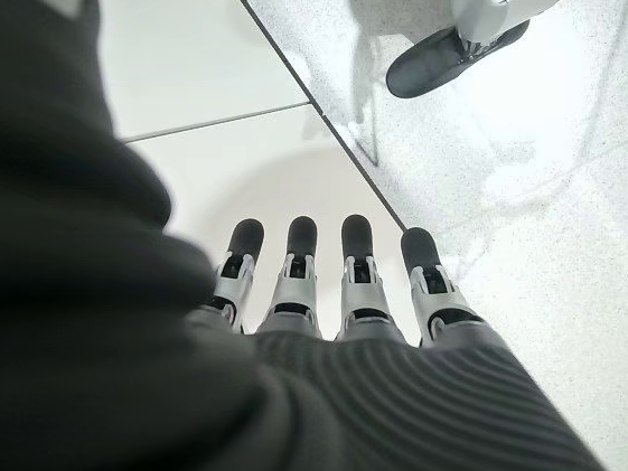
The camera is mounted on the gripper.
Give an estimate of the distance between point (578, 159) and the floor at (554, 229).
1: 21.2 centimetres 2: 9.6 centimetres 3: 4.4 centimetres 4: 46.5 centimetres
2
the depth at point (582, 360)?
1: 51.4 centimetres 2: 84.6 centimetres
1
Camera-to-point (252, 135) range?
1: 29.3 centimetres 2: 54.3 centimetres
1
